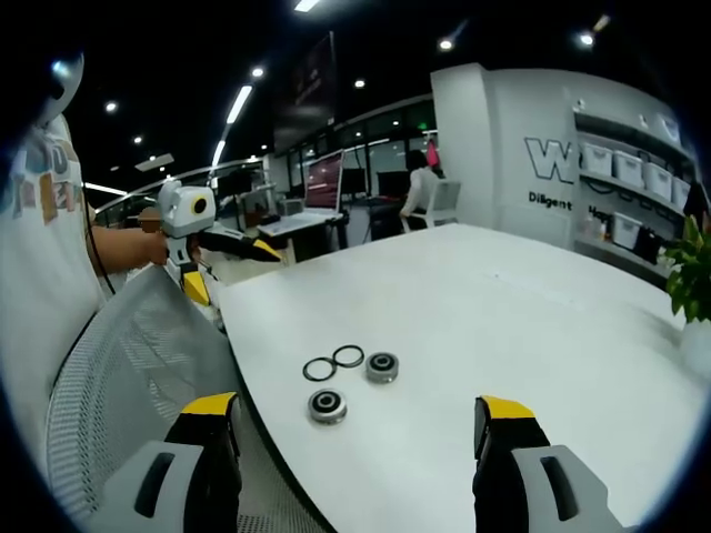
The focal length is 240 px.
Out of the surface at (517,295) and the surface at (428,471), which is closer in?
The surface at (428,471)
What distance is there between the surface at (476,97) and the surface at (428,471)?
About 2743 mm
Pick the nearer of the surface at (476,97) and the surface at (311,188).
The surface at (311,188)
